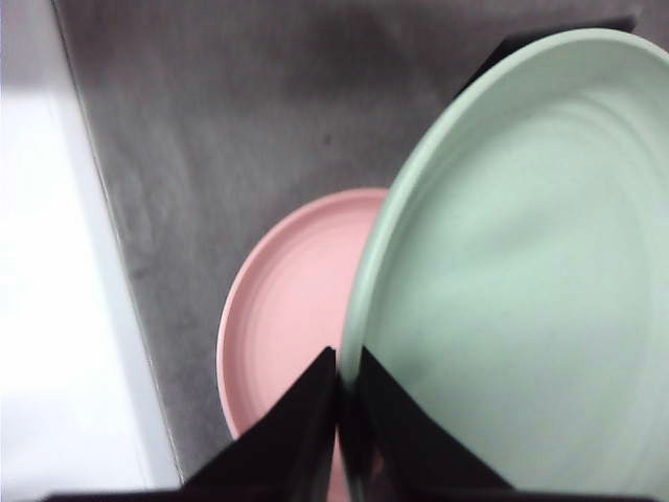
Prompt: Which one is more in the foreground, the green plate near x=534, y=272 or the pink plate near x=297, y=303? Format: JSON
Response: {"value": "green plate"}

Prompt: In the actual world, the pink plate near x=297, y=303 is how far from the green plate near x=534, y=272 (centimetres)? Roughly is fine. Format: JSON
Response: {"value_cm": 16}

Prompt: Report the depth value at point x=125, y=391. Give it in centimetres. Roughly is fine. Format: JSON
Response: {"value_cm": 27}

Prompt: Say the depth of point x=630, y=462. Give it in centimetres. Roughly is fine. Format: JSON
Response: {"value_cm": 20}

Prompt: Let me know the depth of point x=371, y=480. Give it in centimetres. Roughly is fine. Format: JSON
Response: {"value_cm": 9}

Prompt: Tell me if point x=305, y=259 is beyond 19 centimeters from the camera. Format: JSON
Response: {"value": true}

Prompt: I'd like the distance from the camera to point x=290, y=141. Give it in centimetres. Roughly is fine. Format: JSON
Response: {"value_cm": 33}

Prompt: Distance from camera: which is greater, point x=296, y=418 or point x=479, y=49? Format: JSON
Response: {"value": "point x=479, y=49"}

